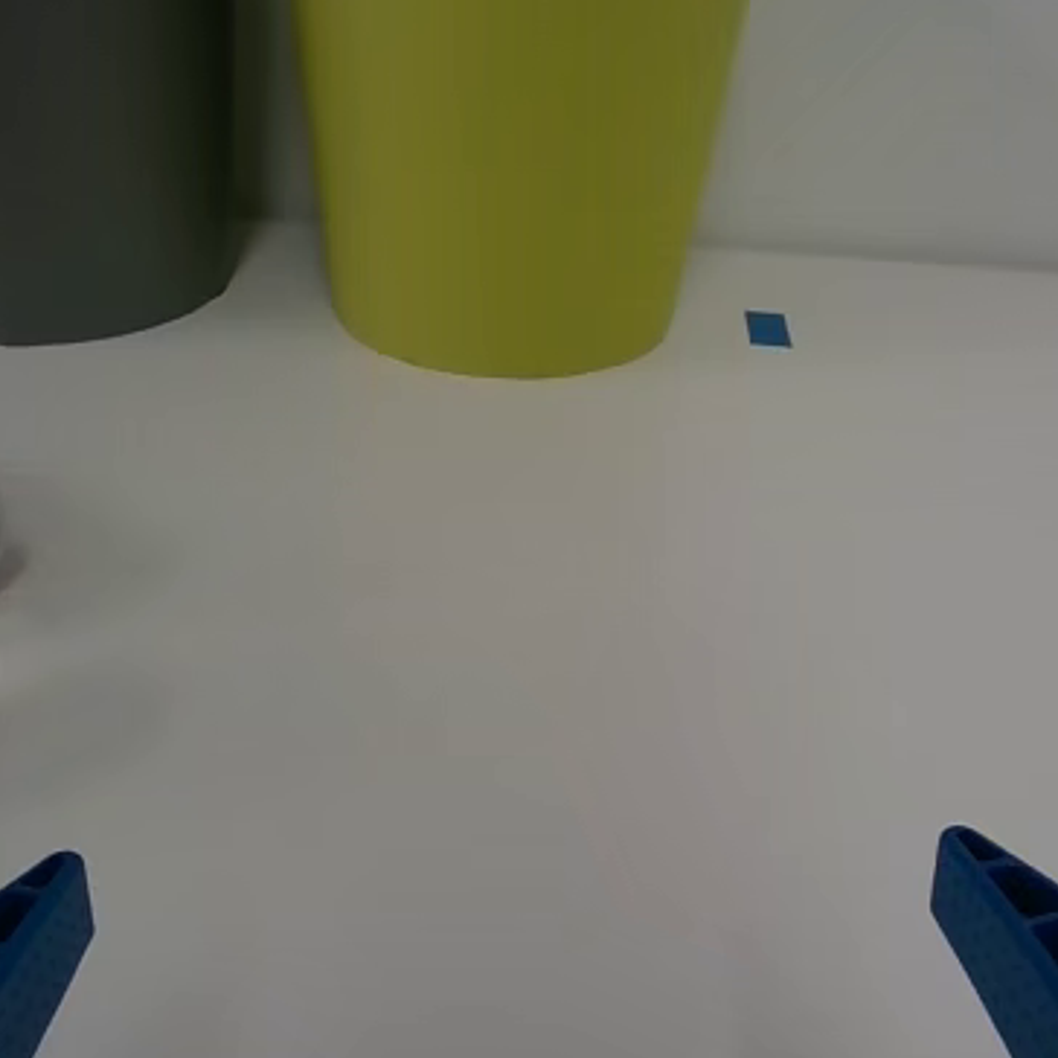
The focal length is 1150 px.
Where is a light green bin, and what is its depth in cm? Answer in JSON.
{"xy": [530, 18], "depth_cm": 38.1}
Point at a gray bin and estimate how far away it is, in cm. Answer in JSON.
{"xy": [24, 4], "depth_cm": 39.0}
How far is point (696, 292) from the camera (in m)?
0.56
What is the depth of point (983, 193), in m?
0.59
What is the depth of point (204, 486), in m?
0.39
